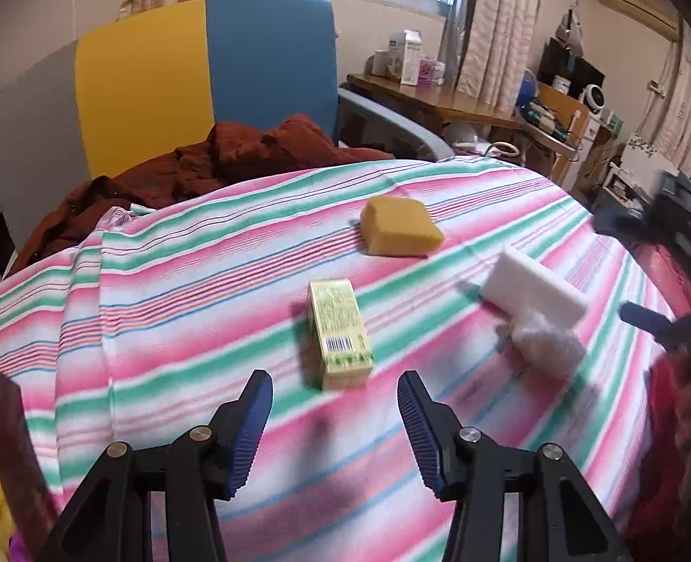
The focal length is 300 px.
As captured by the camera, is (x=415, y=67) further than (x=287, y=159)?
Yes

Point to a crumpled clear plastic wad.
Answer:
(543, 344)

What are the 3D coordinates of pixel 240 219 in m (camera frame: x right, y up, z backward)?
(-0.109, 0.065, -0.291)

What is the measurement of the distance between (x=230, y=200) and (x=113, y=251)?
14.3 cm

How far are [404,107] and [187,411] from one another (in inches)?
37.99

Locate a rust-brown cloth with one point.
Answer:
(245, 153)

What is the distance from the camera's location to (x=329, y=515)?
0.128 meters

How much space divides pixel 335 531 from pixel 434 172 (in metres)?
0.430

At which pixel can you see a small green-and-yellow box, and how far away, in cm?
(340, 334), 18.2 cm

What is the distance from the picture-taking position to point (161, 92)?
53.6 cm

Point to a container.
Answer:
(2, 423)

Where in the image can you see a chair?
[206, 76]

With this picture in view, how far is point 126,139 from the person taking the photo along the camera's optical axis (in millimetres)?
553

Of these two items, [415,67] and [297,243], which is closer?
[297,243]

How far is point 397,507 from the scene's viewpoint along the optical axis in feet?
0.438

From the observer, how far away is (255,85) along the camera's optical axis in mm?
652

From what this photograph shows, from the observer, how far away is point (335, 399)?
0.181 metres

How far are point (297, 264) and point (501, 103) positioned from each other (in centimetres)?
153.4

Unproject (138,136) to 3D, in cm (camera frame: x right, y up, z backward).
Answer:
(-53.1, 38.9, -56.6)

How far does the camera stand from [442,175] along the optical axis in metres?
0.403

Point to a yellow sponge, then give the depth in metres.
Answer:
[400,227], 0.263 metres

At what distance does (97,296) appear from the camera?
0.201m

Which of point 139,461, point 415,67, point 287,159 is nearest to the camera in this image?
point 139,461
